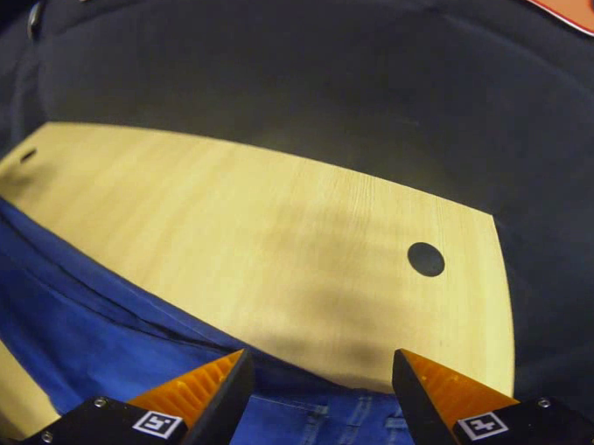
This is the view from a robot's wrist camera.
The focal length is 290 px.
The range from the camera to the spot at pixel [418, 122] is 27.5 centimeters.
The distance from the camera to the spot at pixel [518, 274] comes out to 35.3 centimeters.
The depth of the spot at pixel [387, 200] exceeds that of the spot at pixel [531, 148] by 14.2 centimeters.
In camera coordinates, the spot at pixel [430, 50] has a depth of 18.8 centimeters.
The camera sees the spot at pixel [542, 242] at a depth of 31.1 centimeters.
